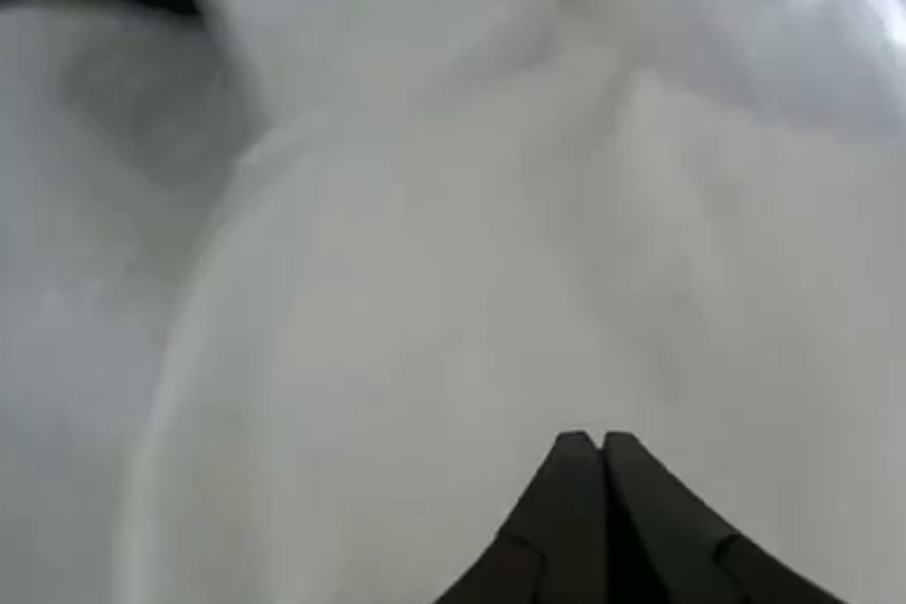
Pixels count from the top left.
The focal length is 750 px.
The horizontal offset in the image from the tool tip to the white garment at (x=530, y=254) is 1.0 centimetres to the left.
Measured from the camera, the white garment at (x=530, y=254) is 18.8 centimetres away.
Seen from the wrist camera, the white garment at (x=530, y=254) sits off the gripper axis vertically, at 1.0 centimetres up.
